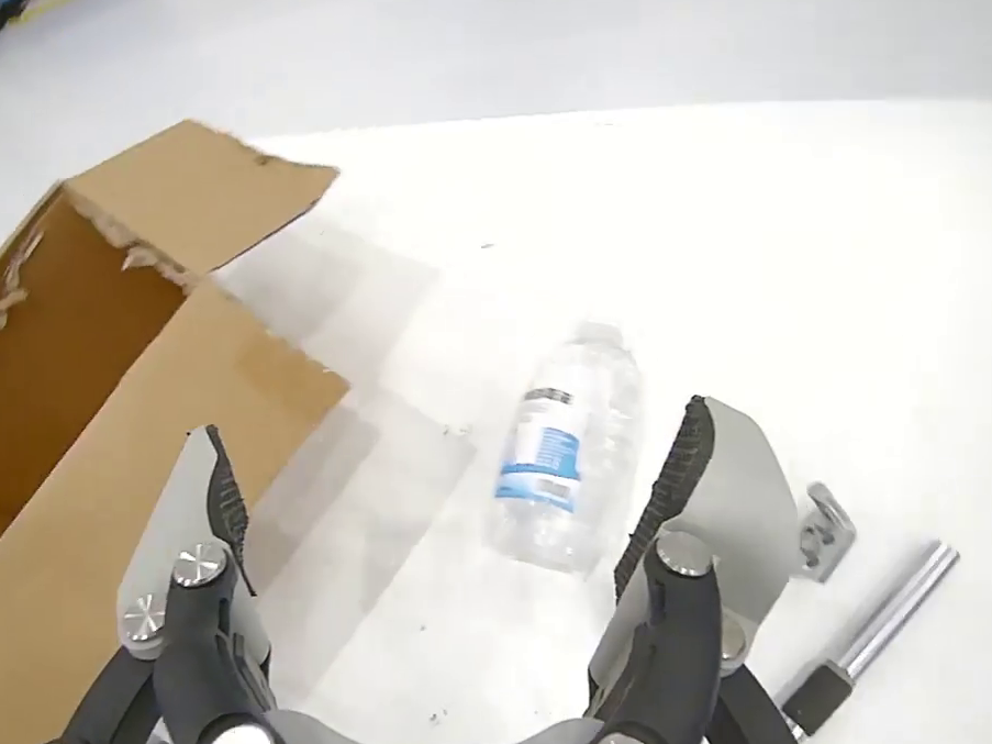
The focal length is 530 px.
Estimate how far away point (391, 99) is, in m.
1.578
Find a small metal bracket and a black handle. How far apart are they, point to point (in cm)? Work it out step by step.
Small metal bracket: pixel (821, 530), depth: about 28.2 cm
Black handle: pixel (820, 697), depth: about 26.1 cm
Offset across the image: about 8.4 cm
Depth offset = 28.2 - 26.1 = 2.1 cm
Distance = sqrt(offset across the image^2 + depth offset^2) = sqrt(8.4^2 + 2.1^2) = 8.7 cm
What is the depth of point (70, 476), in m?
0.295
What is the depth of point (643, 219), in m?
0.412
